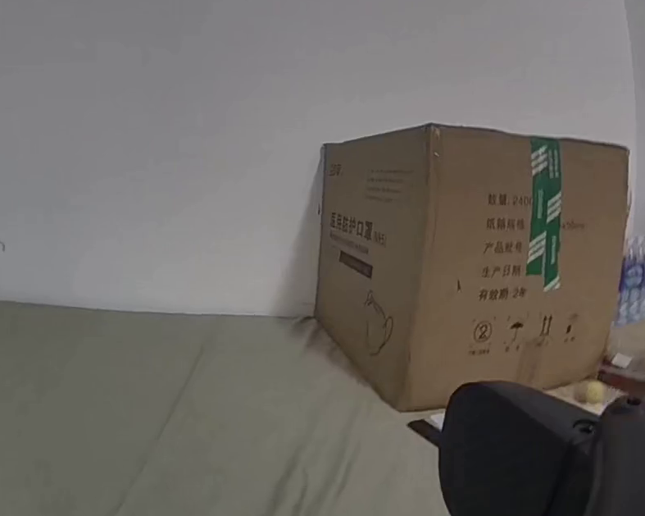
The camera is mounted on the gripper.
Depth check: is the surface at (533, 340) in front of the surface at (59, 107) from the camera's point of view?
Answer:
yep
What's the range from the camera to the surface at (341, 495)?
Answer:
564 mm
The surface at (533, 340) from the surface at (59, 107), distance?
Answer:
1282 mm
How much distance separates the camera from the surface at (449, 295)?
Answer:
811 mm
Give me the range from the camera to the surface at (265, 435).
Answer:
689 mm
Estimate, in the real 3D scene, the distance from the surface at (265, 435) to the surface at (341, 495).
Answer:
172 mm
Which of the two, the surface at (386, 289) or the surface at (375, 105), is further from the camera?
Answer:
the surface at (375, 105)
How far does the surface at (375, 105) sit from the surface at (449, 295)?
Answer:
743 mm
